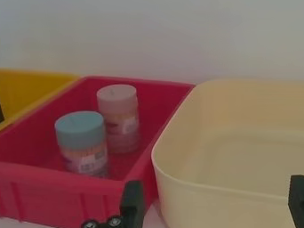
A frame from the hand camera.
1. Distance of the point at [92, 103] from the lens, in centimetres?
I'd say 55.2 centimetres.
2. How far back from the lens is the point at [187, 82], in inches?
Estimated at 21.7 inches.
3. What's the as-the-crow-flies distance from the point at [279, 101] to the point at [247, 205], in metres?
It's about 0.248 metres.
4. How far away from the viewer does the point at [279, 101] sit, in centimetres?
It's roughly 47.6 centimetres from the lens.
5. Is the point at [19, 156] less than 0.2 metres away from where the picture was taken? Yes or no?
No.
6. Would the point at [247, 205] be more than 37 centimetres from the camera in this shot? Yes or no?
No.
